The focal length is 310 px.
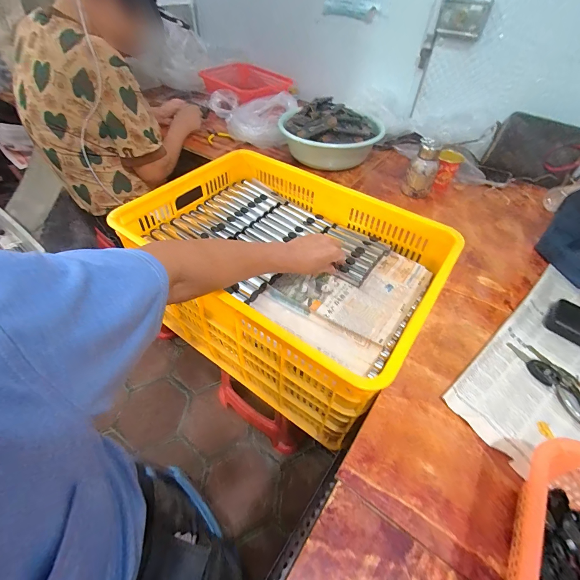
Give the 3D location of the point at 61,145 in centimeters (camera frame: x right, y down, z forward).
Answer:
(-55.0, -34.7, 73.8)

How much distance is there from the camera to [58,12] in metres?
0.67

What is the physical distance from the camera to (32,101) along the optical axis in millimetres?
694

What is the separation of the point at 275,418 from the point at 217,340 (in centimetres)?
39.4

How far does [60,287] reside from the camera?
21.5cm

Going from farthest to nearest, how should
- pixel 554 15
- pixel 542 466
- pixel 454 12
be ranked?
pixel 454 12
pixel 554 15
pixel 542 466

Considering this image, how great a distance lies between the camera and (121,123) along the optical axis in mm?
744

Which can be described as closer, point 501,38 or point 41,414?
point 41,414

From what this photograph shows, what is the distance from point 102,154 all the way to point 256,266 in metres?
0.60

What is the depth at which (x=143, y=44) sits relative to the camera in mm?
969

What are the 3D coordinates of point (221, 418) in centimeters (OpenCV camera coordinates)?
(-23.7, 44.5, 106.8)

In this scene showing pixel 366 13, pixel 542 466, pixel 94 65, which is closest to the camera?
pixel 542 466

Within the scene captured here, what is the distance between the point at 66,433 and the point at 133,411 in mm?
992

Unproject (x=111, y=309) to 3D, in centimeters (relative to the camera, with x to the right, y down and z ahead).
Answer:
(-14.8, 1.6, 25.5)

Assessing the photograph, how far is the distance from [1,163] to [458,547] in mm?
2140

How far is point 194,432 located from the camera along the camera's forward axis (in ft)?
3.42

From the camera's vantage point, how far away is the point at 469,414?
434 millimetres

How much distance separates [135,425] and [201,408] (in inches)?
8.77

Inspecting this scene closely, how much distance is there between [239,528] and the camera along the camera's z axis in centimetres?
86.2

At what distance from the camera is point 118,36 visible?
888 millimetres

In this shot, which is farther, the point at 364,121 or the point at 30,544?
the point at 364,121

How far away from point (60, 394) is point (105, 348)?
0.167 feet

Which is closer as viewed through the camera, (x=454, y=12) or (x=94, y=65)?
(x=94, y=65)
